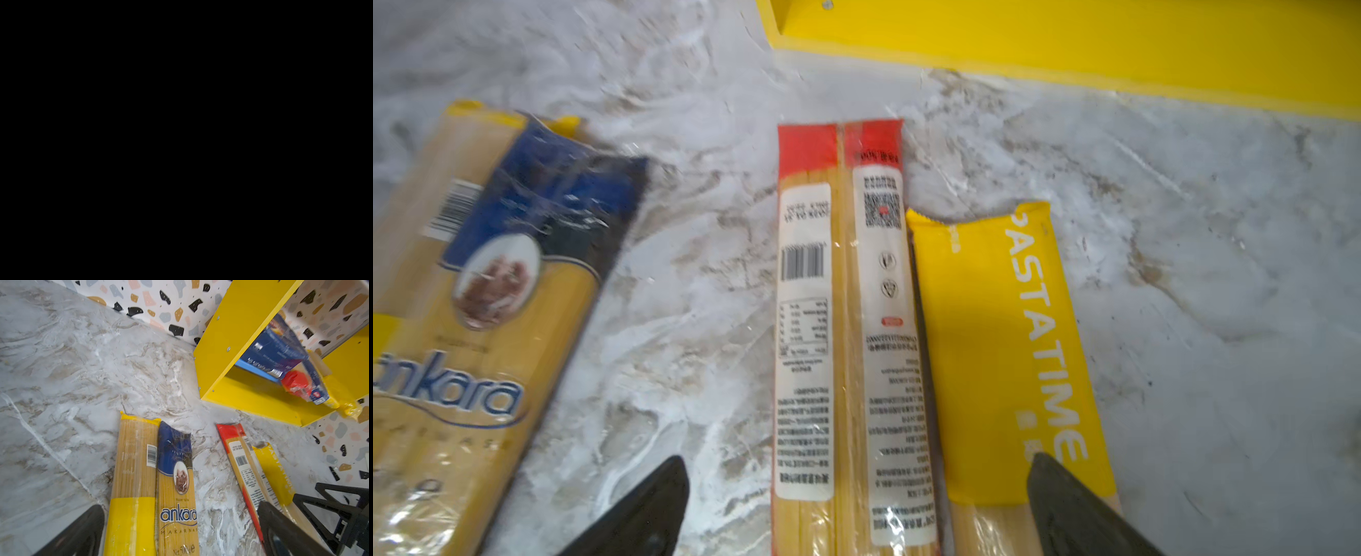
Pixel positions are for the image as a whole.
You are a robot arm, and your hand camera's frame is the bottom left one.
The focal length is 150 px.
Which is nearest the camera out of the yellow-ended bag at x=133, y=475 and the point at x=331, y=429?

The yellow-ended bag at x=133, y=475.

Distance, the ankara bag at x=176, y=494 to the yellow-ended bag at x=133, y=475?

Approximately 79 mm.

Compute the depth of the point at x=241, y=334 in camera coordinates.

Approximately 346 mm.

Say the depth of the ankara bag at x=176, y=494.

Approximately 260 mm.

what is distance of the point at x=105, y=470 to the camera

Approximately 258 mm.

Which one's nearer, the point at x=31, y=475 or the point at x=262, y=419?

The point at x=31, y=475.

